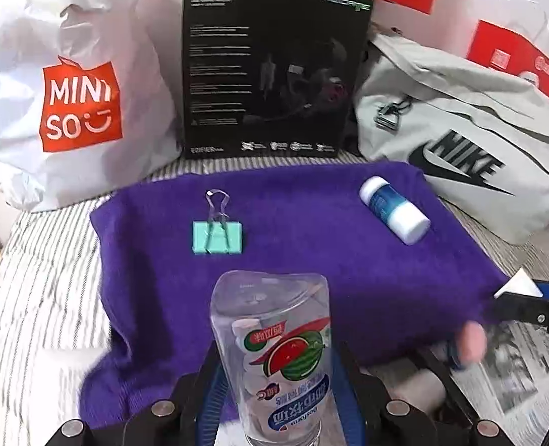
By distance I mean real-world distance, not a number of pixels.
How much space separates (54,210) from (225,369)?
337 millimetres

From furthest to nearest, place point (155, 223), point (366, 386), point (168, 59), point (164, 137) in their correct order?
point (164, 137) > point (168, 59) > point (155, 223) > point (366, 386)

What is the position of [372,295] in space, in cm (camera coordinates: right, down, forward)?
(8.3, 6.0, 24.9)

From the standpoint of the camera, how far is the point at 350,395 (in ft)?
0.248

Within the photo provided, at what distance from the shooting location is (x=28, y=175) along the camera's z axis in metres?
0.258

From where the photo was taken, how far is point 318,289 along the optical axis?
0.093 meters

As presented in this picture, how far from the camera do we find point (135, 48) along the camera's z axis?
226 millimetres

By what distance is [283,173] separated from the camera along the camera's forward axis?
321 millimetres

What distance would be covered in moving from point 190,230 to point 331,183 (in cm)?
15.9

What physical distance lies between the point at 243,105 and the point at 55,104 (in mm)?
212

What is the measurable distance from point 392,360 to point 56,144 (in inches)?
13.97

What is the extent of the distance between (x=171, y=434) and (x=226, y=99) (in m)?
0.345

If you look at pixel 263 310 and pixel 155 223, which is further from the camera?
pixel 155 223

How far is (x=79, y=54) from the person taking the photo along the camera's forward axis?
0.607 feet

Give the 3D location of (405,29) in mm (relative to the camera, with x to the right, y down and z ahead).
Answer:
(199, -313, 386)

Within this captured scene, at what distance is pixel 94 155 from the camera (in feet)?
0.881

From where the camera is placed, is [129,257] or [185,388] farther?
[129,257]

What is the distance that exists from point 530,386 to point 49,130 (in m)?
0.515

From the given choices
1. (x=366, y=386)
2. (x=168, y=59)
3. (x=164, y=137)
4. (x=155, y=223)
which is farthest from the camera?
(x=164, y=137)

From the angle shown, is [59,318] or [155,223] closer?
[59,318]

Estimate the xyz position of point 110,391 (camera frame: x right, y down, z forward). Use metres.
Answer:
(-0.092, 0.089, 0.135)

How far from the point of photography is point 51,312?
8.29 inches

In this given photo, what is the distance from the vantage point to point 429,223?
0.292 meters
